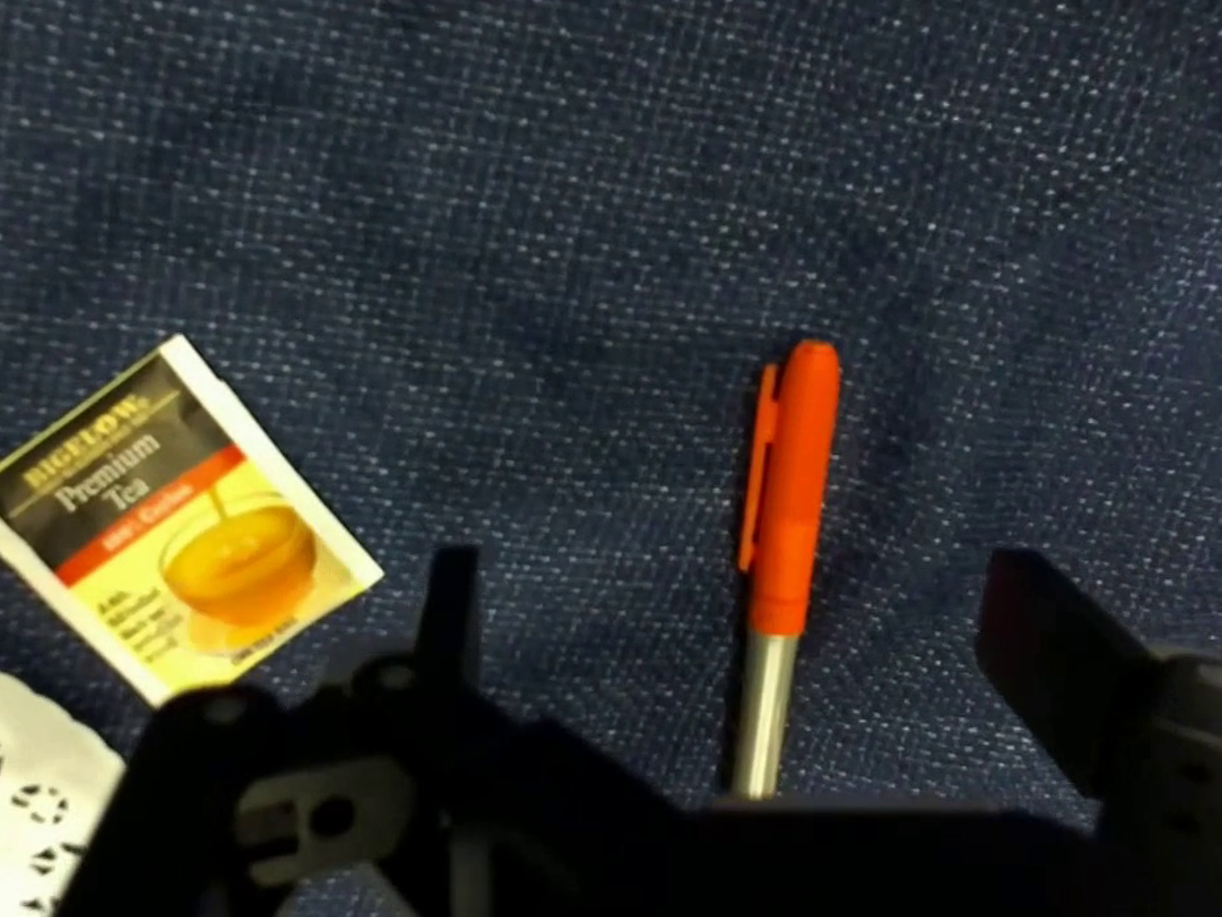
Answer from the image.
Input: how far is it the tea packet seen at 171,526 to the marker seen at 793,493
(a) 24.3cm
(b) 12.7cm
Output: b
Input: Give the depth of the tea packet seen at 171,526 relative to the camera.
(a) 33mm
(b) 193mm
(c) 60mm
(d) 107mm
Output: b
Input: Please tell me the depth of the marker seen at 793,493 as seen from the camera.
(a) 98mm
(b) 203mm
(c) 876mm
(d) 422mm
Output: b
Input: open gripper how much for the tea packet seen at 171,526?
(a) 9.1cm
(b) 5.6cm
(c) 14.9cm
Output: b
